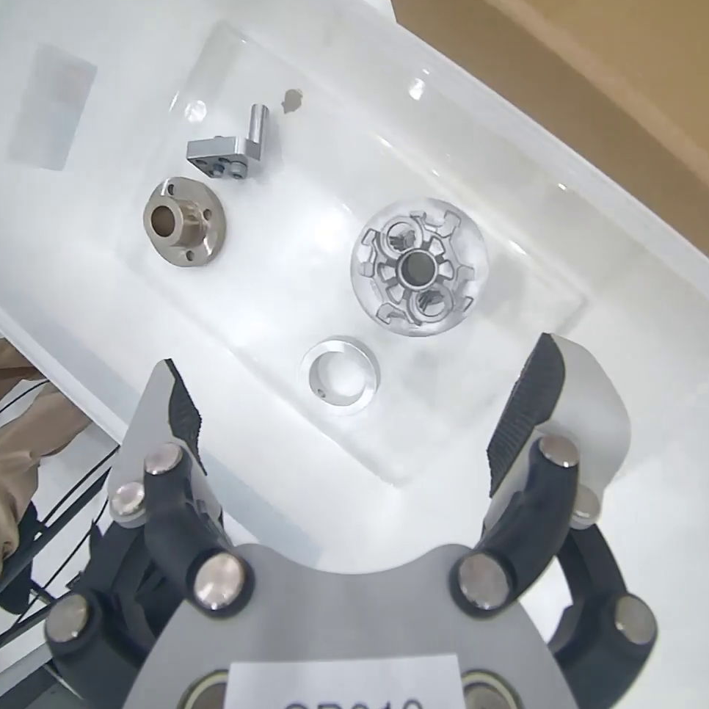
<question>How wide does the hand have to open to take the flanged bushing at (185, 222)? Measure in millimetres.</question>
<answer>49 millimetres</answer>
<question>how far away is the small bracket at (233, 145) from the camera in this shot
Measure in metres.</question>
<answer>0.192 metres</answer>
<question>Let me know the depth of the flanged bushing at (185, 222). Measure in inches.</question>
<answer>8.5 inches</answer>
